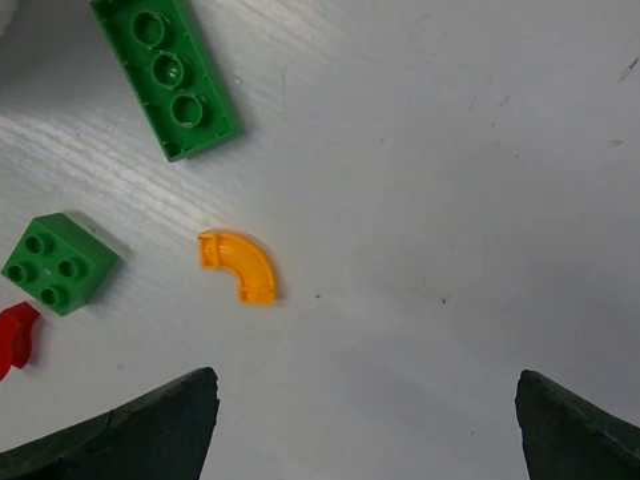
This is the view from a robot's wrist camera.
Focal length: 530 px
Operator: The green lego at pixel (x=161, y=52): how far in front of the fingers, along the direction the hand points? Tell me briefly.
Robot: 13.0 cm ahead.
Operator: With respect to the gripper, is the green lego at pixel (x=161, y=52) located on the left or on the right? Tell me briefly.
Robot: The green lego at pixel (x=161, y=52)? left.
Operator: Tell me the sideways offset of the orange curved lego at pixel (x=229, y=251) relative to the end effector. Tell me briefly.
Robot: 6.4 cm left.
Operator: How far forward, along the gripper's axis, is the orange curved lego at pixel (x=229, y=251) from the tips of the jaws? Tell me briefly.
Robot: 9.0 cm along the approach axis.
